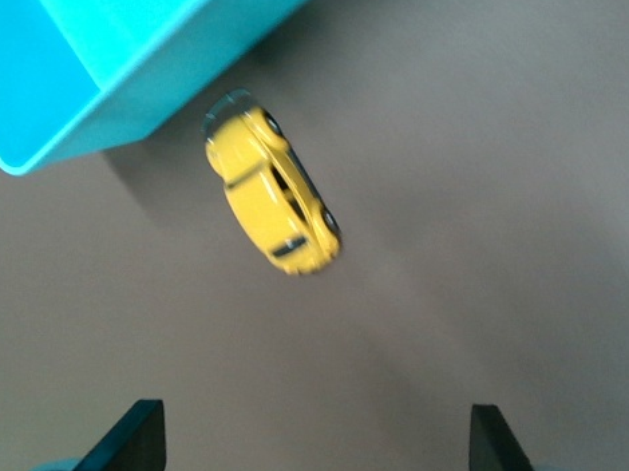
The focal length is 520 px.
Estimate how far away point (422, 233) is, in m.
0.325
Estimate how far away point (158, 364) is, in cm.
40.3
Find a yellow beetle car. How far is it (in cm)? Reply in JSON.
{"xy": [273, 198], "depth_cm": 30.6}
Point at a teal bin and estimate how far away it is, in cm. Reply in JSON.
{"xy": [71, 24], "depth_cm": 35.2}
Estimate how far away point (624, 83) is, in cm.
27.6
